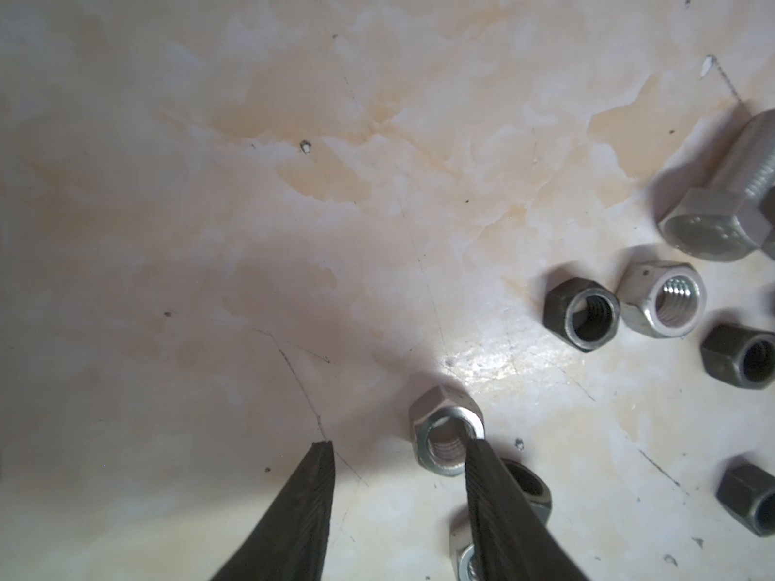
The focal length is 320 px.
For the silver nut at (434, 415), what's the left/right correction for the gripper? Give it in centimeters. 1.4 centimeters to the right
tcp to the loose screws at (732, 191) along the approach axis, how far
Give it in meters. 0.039 meters
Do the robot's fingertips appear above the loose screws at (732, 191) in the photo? no
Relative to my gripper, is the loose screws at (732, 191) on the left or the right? right
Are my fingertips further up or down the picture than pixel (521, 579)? up
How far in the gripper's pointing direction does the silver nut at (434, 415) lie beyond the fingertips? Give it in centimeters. 1.4 centimeters
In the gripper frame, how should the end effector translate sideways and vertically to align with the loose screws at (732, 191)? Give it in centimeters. 10.6 centimeters to the right; 6.5 centimeters up
